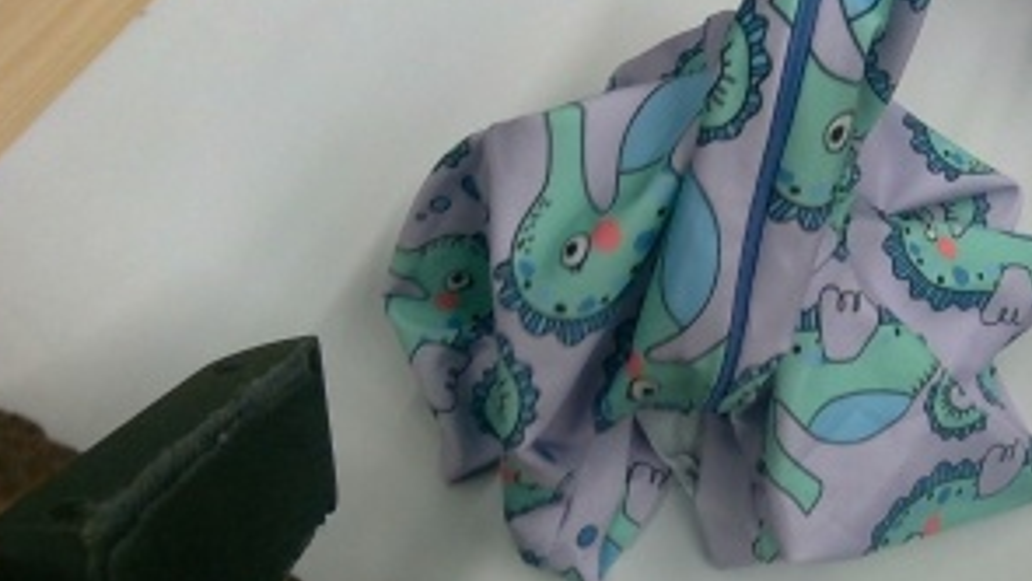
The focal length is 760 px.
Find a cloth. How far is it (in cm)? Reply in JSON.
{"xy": [732, 285], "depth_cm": 17.9}
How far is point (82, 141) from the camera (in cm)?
31.4
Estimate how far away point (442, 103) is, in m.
0.334
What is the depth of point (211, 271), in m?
0.299
